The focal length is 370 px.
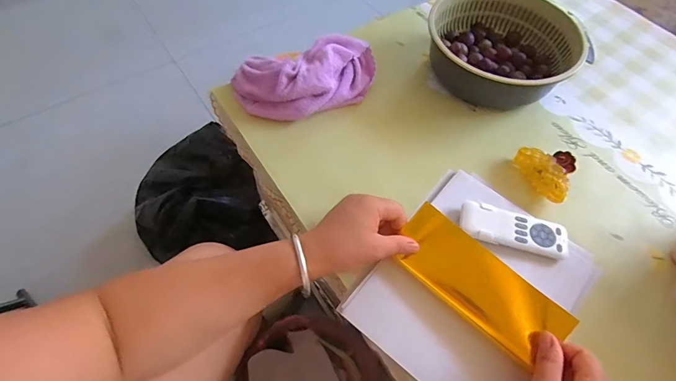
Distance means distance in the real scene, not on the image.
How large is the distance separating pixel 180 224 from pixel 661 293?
0.805 m

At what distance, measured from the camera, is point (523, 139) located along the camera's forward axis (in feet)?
1.749

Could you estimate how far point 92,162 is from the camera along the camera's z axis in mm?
1274

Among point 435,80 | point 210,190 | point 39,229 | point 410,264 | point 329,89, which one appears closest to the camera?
point 410,264

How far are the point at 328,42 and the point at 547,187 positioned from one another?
35.9 cm

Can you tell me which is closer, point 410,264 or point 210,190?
point 410,264

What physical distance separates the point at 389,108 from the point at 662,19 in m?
0.975

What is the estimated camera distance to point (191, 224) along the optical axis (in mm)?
800

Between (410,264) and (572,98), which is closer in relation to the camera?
(410,264)

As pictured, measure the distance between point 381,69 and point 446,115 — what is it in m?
0.128

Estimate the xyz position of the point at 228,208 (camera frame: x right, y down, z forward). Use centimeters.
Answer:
(-24.3, 3.9, 82.7)

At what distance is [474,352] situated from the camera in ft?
1.270

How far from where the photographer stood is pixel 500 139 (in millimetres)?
536

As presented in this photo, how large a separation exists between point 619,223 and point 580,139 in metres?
0.138

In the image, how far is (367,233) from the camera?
0.379 m

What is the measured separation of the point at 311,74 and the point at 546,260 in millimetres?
379

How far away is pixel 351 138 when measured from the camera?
1.742 ft

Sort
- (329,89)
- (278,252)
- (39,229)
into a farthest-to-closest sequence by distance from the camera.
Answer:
(39,229), (329,89), (278,252)

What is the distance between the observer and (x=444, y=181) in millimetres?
495

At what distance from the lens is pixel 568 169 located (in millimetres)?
481

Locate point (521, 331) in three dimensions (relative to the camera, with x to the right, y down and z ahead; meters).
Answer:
(0.183, 0.140, 0.371)

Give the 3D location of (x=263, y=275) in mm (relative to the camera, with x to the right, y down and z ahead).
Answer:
(-73, 83, 366)
